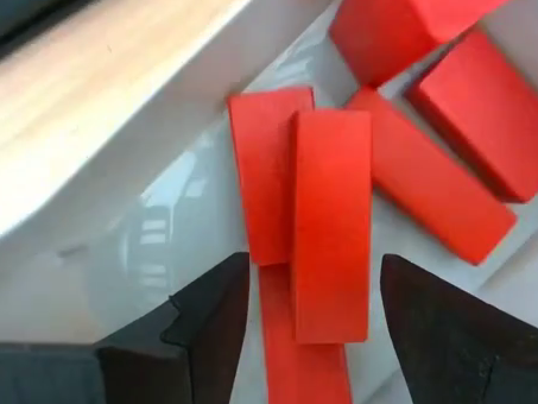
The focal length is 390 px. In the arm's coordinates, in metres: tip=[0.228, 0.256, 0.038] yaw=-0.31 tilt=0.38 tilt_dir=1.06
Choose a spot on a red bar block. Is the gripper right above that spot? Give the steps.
Red bar block: pixel (493, 118)
Going straight down, the gripper lands at: (305, 261)
Offset right in the picture ~ 0.073 m
Offset up in the picture ~ 0.053 m
Picture right, in the arm's axes = (cos(yaw), sin(yaw)) = (cos(-0.31), sin(-0.31)) = (0.952, -0.305)
Picture up, in the arm's axes = (-sin(yaw), cos(yaw)) = (0.305, 0.952)
Move = offset right * picture right + offset up * picture up = 0.073 * (0.952, -0.305) + 0.053 * (0.305, 0.952) = (0.086, 0.028) m
Goal = tip + move = (0.228, 0.256) + (0.086, 0.028) = (0.314, 0.284) m
Length of the move = sqrt(0.086**2 + 0.028**2) = 0.090 m
Lined up (within 0.02 m)? 0.090 >= 0.02, so no
